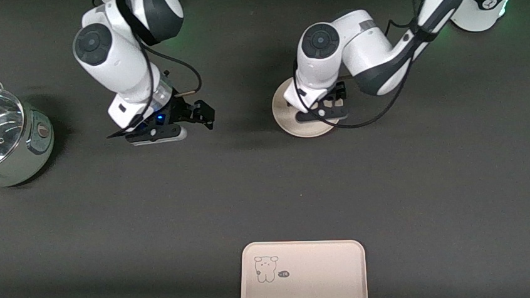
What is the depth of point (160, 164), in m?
1.123
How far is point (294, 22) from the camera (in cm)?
125.5
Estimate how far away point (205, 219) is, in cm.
106.7
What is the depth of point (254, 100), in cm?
118.0
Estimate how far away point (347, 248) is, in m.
1.019
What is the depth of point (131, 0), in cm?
68.6
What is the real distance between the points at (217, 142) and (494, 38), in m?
0.870
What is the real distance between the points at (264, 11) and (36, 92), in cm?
72.7
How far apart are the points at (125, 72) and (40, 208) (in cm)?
64.6
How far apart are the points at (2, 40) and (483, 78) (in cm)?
147.9
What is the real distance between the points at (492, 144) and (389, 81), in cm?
49.7
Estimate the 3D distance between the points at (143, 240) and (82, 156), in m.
0.311
